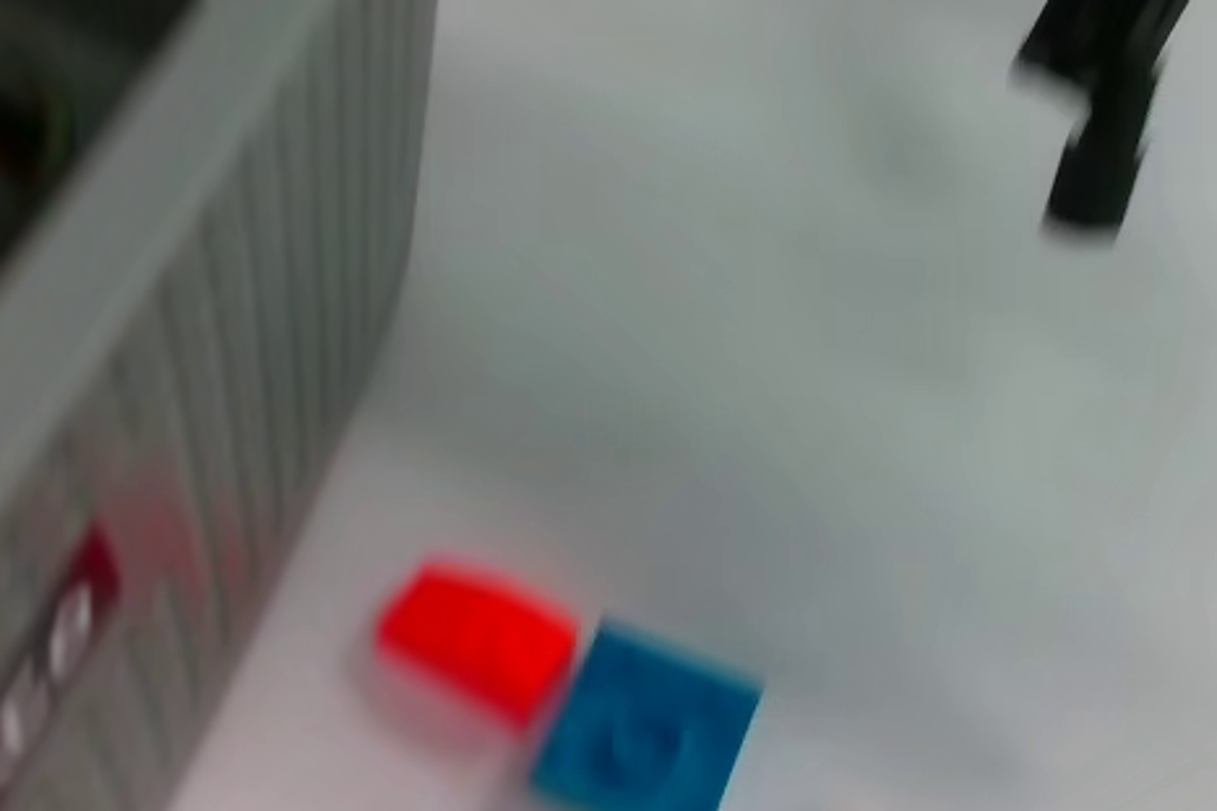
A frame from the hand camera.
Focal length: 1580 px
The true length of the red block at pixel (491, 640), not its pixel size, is 3.2 centimetres.
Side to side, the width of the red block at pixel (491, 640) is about 1.9 centimetres.
